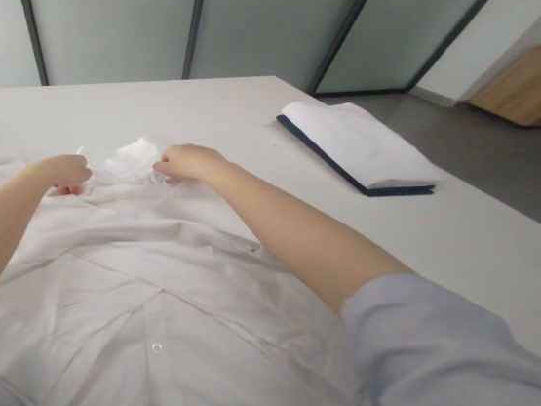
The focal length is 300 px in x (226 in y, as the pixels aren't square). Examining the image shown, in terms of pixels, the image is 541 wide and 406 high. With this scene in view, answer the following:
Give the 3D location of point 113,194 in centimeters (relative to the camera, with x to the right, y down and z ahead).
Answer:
(-22.3, -0.7, 44.4)

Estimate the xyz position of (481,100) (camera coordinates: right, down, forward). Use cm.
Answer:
(155.0, -113.9, 337.9)

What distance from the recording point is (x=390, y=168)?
2.188 ft

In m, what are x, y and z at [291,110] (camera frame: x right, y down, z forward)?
(0.056, -0.279, 0.773)

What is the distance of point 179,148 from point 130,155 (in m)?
0.135

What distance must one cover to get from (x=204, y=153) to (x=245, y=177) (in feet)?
0.299

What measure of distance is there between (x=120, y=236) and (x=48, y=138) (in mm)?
377

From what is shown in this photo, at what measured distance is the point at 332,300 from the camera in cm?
36.1

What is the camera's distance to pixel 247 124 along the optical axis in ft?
2.524

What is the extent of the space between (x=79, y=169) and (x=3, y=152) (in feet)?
0.806

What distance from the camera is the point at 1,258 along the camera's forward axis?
24.3cm

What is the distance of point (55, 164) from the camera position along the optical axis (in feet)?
1.073

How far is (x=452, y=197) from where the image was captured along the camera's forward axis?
696 mm

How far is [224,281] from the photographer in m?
0.410

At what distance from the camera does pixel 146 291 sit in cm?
36.3

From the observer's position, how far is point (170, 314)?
1.181 feet

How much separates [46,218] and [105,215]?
8.9cm
